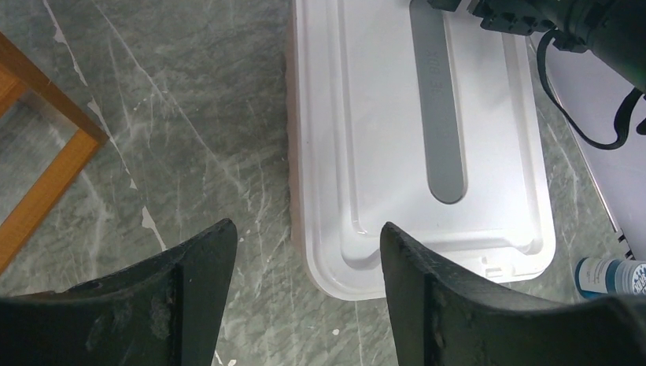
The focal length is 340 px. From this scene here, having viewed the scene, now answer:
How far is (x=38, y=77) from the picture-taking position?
0.597 ft

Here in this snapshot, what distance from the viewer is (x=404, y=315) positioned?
4.11 inches

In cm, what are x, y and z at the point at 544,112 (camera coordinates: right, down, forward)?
(34.2, -10.9, 52.0)

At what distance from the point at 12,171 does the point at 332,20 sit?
0.30 m

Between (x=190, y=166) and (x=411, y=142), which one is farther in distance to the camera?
(x=190, y=166)

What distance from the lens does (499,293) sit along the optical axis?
7.3 centimetres

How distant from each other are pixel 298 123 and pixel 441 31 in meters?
0.14

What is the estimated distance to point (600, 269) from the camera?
47.5 cm

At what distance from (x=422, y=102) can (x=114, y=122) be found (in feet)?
0.94

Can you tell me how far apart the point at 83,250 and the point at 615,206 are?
0.75m

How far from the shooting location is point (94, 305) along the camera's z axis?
5.6cm

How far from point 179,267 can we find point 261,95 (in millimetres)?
316

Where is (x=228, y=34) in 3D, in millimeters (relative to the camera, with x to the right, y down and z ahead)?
(-105, -165, 377)

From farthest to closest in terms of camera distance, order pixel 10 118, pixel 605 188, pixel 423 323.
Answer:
pixel 605 188 > pixel 10 118 > pixel 423 323

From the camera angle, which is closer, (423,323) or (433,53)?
(423,323)

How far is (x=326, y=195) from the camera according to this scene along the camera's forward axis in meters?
0.22

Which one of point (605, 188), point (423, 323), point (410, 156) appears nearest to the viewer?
point (423, 323)

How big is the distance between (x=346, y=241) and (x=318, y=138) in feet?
0.23

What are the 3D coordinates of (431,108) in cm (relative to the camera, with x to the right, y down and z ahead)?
(8.2, -5.6, 25.7)

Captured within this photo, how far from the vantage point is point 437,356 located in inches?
3.01

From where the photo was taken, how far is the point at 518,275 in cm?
26.8

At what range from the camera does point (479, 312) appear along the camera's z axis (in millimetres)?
56

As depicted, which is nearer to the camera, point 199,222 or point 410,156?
point 410,156
